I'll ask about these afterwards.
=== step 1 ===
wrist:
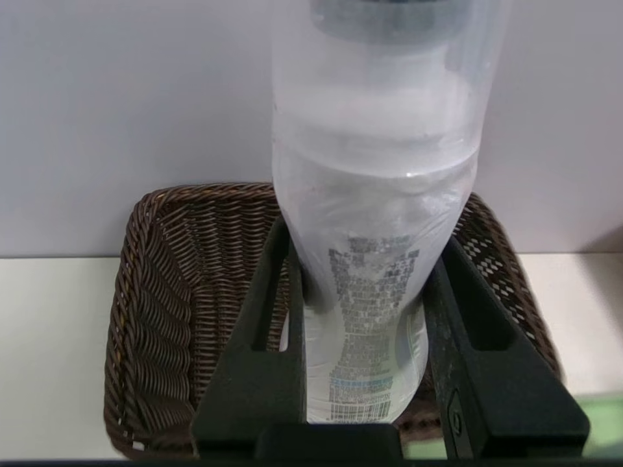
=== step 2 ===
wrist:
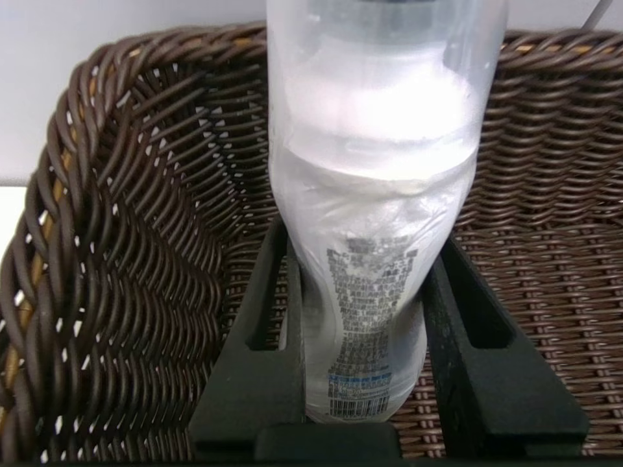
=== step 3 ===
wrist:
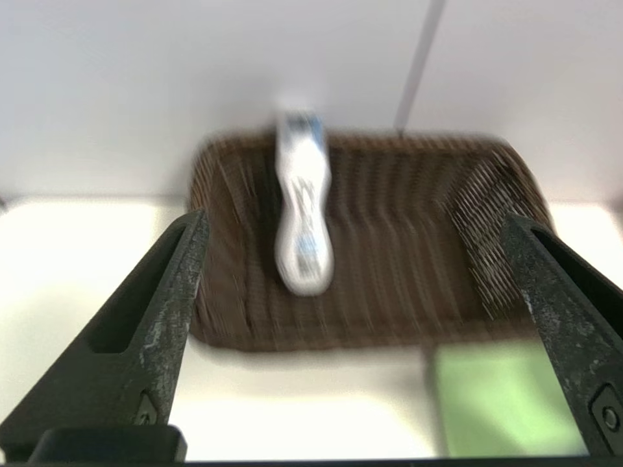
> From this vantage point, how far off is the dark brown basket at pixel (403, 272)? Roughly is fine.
17 inches
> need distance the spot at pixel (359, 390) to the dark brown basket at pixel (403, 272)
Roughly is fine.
5 inches
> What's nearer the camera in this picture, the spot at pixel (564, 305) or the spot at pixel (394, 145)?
The spot at pixel (564, 305)
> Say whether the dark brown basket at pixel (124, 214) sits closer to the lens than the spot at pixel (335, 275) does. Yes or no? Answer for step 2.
No
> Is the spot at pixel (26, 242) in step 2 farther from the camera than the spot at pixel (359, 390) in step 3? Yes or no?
No
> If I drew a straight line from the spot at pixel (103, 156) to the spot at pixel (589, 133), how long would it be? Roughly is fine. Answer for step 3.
19 inches
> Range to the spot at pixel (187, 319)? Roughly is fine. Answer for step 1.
15 inches
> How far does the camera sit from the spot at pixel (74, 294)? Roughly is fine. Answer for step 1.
15 inches
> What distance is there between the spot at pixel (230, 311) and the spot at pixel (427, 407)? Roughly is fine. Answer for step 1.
8 inches
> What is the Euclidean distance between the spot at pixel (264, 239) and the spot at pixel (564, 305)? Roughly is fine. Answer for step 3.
14 inches
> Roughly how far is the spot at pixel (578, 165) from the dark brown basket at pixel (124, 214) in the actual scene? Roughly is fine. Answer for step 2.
8 inches
